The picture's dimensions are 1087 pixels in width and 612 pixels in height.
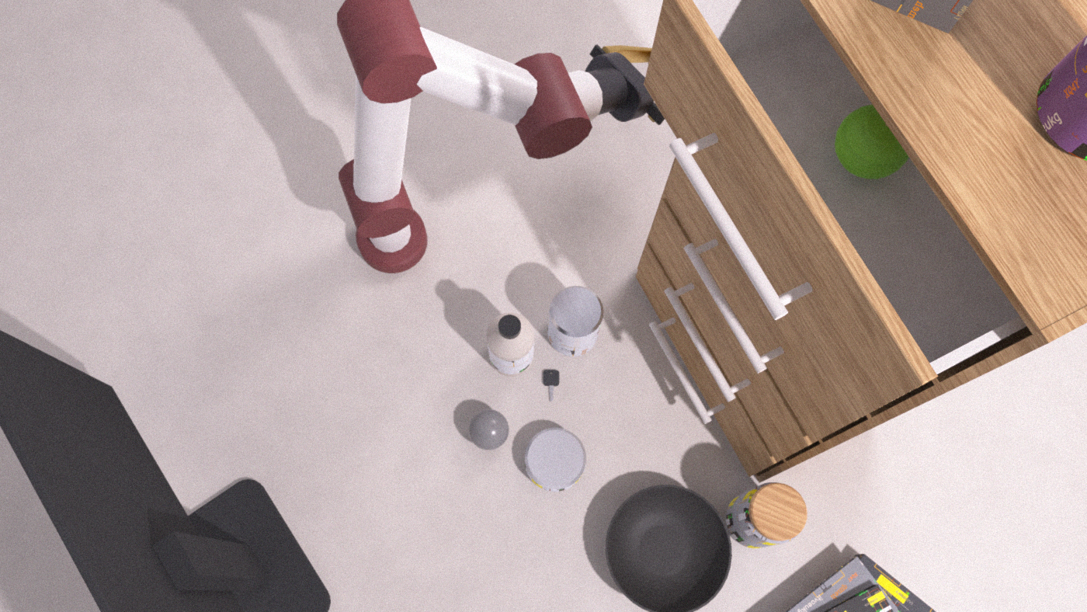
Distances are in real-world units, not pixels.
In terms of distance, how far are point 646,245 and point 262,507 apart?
63.6 cm

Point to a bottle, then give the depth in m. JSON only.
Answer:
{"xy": [510, 344], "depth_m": 1.175}

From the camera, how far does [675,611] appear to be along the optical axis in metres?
1.15

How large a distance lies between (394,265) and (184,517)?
1.453 ft

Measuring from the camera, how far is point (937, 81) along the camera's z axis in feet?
2.02

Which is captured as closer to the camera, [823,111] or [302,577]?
[823,111]

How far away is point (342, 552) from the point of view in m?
1.21

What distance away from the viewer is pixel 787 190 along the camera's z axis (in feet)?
2.01

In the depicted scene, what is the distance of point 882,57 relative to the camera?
62.1cm

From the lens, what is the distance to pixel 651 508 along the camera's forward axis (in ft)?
4.01

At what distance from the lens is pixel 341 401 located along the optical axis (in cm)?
127.4

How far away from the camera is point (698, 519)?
3.987ft

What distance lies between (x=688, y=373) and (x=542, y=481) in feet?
0.89

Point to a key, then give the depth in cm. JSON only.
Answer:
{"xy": [550, 380], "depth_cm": 128.5}

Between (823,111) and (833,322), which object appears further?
(823,111)

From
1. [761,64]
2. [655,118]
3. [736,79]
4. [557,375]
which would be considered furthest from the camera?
[557,375]

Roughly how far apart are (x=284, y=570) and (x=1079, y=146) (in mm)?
1035

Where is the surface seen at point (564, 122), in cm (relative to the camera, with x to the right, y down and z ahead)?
(2.2, -19.6, 94.5)

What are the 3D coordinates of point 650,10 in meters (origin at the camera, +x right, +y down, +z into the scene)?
(0.179, -0.496, 1.491)
